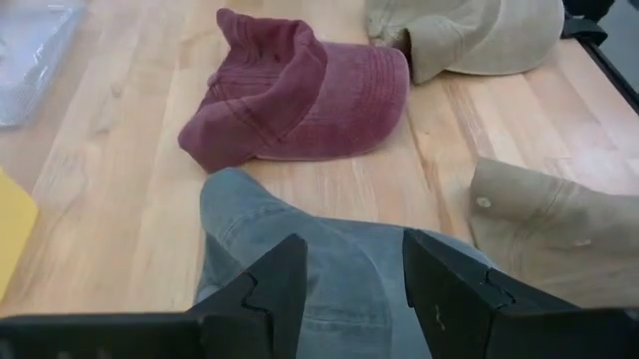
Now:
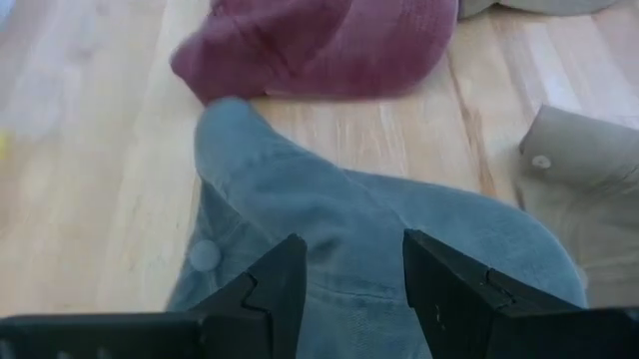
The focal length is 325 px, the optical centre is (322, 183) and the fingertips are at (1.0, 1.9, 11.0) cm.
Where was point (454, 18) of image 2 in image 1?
[408, 87]
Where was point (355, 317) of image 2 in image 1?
[330, 339]
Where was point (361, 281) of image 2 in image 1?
[334, 309]
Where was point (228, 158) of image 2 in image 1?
[227, 216]
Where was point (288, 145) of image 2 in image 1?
[275, 203]
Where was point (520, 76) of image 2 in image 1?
[469, 129]
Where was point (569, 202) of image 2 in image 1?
[512, 234]
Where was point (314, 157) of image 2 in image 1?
[297, 212]
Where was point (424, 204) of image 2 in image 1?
[389, 245]
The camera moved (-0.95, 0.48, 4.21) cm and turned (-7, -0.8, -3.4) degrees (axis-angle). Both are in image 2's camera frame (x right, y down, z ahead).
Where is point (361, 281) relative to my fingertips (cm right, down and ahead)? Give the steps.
In image 1: (334, 309)
Lens distortion: small
Corrected for the turn = (334, 309) rotated by (7, 0.8, 3.4) degrees = (332, 266)
Disparity in x = 332 - 361 = -29 px
Pixels from centre = 332 - 322 = 10 px
Depth = (focal length * move right - pixels from centre * move ahead) / disparity = (325 * (-0.95) - 10 * 4.21) / (-29) = (-308.75 - 42.1) / (-29) = -350.85 / (-29) = 12.1 cm
Right of the camera = (x - centre x) * depth / focal length = (361 - 322) * 12.1 / 325 = 1.5 cm
Down from the camera = (y - centre y) * depth / focal length = (281 - 183) * 12.1 / 325 = 3.6 cm
From the fingertips = (right, down, depth) - fingertips = (1.5, 3.6, 12.1) - (1.0, 1.9, 11.0) = (0.5, 1.7, 1.1) cm
Would closing now pinch that exact spot? no
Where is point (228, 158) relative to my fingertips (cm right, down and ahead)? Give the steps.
In image 1: (227, 216)
Lens distortion: small
Corrected for the turn = (227, 216) rotated by (7, 0.8, 3.4) degrees = (232, 171)
Disparity in y = 171 - 158 = 13 px
Pixels from centre = 171 - 183 = -12 px
Depth = (focal length * move down - pixels from centre * move ahead) / disparity = (325 * 0.48 - (-12) * 4.21) / 13 = (156 - (-50.52)) / 13 = 206.52 / 13 = 15.9 cm
Right of the camera = (x - centre x) * depth / focal length = (228 - 322) * 15.9 / 325 = -4.6 cm
Down from the camera = (y - centre y) * depth / focal length = (158 - 183) * 15.9 / 325 = -1.2 cm
From the fingertips = (right, down, depth) - fingertips = (-4.6, -1.2, 15.9) - (1.0, 1.9, 11.0) = (-5.6, -3.1, 4.9) cm
Would closing now pinch that exact spot? no
